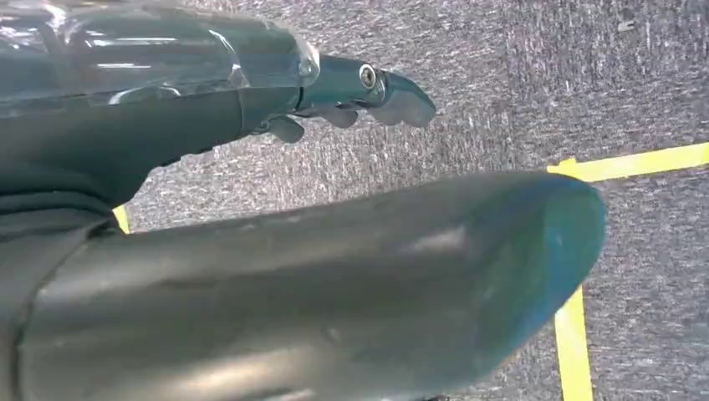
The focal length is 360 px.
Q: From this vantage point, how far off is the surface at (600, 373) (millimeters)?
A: 419
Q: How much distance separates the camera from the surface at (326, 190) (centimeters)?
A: 54.1
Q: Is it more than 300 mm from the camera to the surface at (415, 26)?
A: Yep.
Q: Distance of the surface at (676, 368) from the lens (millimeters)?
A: 393
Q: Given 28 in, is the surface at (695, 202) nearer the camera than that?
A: Yep.
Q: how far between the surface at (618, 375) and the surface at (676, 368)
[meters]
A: 0.055
